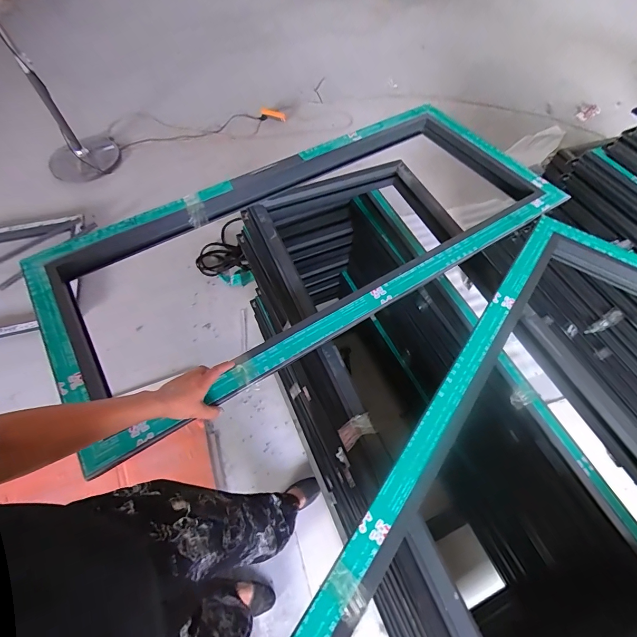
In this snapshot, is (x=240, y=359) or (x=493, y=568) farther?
(x=493, y=568)

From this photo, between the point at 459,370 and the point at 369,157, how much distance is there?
80.9cm

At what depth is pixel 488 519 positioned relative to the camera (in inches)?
48.13

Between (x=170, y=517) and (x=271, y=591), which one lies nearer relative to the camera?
(x=170, y=517)

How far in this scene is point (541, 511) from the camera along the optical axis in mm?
1136

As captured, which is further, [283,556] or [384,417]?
[384,417]

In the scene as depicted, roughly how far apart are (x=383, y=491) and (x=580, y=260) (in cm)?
77.6

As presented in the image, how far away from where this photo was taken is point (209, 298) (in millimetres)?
1829

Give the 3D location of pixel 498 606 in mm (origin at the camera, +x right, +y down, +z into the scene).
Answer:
(553, 888, 1045)

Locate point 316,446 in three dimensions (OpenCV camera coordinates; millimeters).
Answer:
(-7, 460, 1244)

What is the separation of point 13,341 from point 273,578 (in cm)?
159.4

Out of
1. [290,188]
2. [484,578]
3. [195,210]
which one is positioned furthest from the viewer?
[484,578]

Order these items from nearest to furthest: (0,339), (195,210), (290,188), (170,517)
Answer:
(170,517) < (195,210) < (290,188) < (0,339)

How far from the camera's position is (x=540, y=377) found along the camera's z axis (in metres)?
1.602

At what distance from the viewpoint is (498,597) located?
1095 millimetres

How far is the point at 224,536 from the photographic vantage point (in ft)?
2.145

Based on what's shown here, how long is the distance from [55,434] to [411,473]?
0.527m

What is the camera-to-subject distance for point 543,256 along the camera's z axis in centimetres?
86.0

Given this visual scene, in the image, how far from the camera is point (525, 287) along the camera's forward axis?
2.640ft

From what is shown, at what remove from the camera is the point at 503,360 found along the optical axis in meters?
0.838

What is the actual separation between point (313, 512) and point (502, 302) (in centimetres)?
100.9

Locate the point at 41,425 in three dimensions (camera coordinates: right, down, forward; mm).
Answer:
(-338, 130, 426)

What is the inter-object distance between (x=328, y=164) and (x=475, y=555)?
150.6 centimetres
